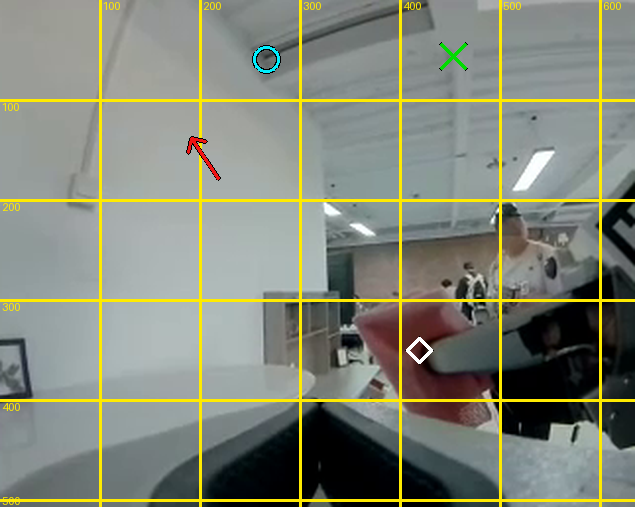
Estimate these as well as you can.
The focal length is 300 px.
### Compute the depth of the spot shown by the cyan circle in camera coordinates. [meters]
About 1.91 meters

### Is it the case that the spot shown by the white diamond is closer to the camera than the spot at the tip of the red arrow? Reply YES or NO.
YES

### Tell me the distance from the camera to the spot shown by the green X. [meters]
About 1.72 meters

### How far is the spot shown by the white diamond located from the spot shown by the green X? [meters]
About 2.26 meters

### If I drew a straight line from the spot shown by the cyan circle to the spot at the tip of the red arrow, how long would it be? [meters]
About 1.10 meters

